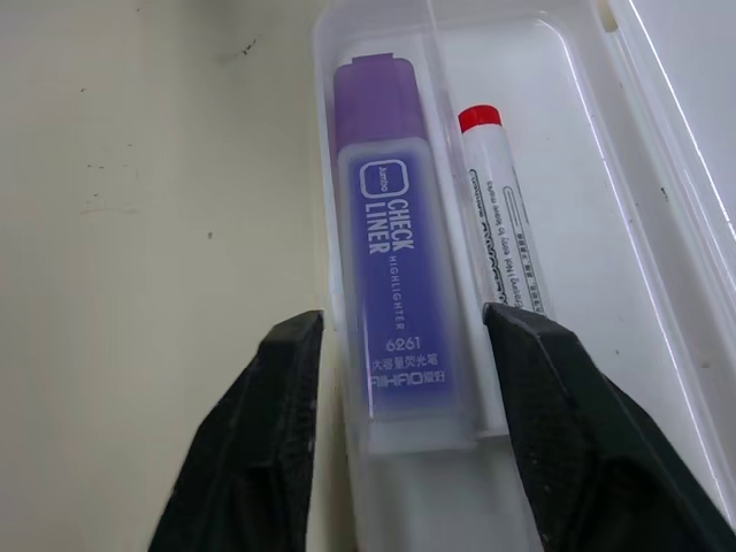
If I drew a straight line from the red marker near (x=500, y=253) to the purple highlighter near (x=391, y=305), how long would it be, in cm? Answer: ~3.7 centimeters
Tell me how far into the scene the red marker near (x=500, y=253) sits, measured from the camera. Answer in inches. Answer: ~4.7 inches
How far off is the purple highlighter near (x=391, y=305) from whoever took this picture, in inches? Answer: ~4.0 inches
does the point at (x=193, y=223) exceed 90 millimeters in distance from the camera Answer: yes
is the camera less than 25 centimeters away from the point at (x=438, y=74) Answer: yes
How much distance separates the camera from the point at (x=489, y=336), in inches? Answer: ~4.2 inches
